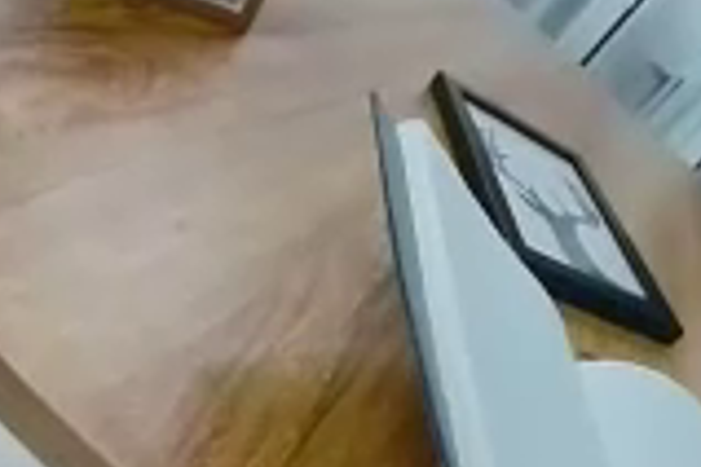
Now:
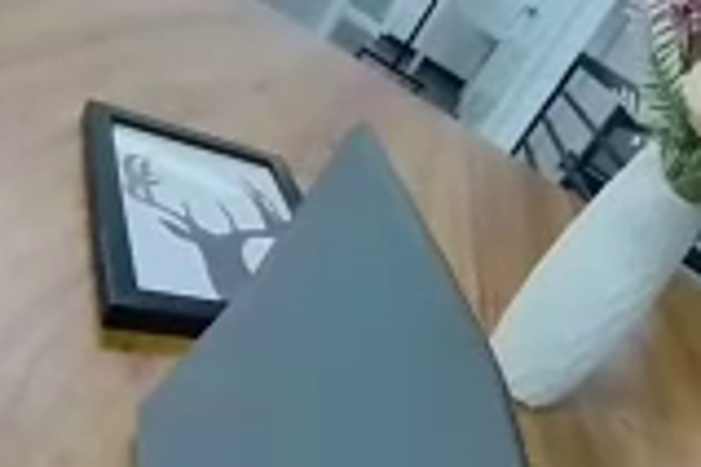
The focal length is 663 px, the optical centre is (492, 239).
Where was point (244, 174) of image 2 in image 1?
[556, 164]
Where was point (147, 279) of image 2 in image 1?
[530, 242]
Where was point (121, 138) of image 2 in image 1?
[470, 110]
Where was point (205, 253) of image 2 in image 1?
[552, 228]
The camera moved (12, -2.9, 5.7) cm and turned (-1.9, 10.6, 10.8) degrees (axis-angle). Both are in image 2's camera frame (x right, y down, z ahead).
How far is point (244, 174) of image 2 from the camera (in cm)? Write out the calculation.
Same point in image 1: (556, 164)
Lens distortion: too large to triangulate
Depth by eye ≈ 45.9 cm
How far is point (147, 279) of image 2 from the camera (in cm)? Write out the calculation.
Same point in image 1: (530, 242)
Lens distortion: too large to triangulate
Depth by eye ≈ 30.6 cm
